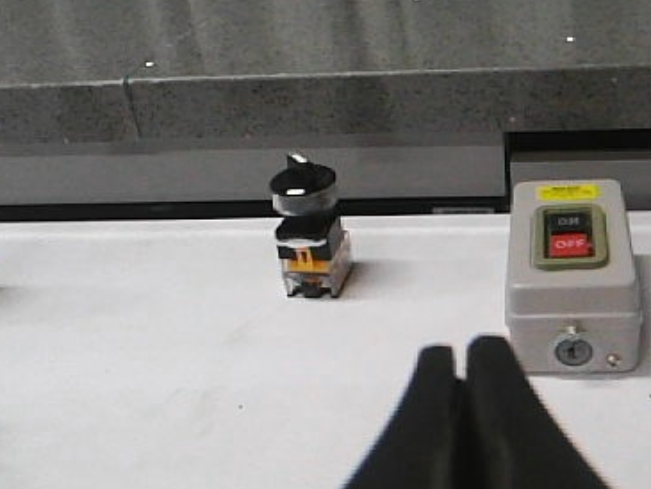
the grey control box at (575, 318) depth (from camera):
38.1 cm
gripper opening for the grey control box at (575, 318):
5.6 cm
